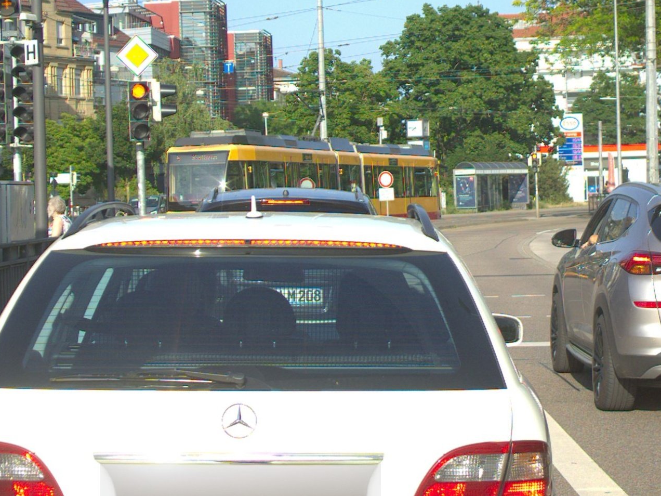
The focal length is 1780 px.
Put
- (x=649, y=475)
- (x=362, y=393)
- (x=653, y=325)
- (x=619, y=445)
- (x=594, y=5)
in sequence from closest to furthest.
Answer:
(x=362, y=393) < (x=649, y=475) < (x=619, y=445) < (x=653, y=325) < (x=594, y=5)

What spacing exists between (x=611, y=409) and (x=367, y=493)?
8.26m

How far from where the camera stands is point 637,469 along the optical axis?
398 inches

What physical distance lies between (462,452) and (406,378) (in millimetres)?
241

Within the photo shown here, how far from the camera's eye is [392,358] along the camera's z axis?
15.0 feet

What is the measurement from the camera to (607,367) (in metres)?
13.0

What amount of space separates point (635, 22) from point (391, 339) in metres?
68.5

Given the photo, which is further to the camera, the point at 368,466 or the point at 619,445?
the point at 619,445

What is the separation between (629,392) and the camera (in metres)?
12.4

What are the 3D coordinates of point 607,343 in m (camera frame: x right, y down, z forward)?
(2.02, 0.69, 12.98)

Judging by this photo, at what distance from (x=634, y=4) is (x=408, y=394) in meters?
67.4

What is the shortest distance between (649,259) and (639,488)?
2.84 meters

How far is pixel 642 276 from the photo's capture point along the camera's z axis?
12050 mm

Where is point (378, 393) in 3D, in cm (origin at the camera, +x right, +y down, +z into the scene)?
(12, 36, 447)

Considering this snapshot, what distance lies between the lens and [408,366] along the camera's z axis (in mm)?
4518

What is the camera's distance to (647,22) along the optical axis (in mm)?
69924

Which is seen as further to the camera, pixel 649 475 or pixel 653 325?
pixel 653 325

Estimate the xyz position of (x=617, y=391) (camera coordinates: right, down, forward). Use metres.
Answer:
(2.00, 0.99, 12.38)

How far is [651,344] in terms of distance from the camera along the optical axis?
1194 centimetres

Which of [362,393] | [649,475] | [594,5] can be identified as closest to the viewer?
[362,393]

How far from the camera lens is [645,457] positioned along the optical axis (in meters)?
10.7

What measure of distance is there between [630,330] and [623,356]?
335 millimetres

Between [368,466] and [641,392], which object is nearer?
[368,466]
